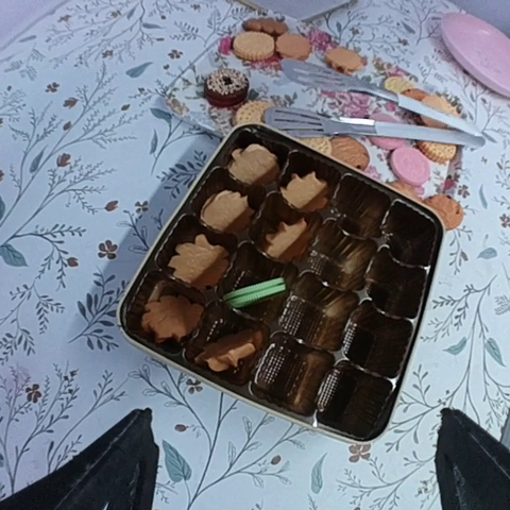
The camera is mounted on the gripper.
Please tell me the depth of the floral tray seen at (271, 85) as seen from the camera. Round it. -> About 35 centimetres
how far left or right do the fingers have to go to be in line with the floral tray seen at (271, 85)
Round it. -> Left: 3 centimetres
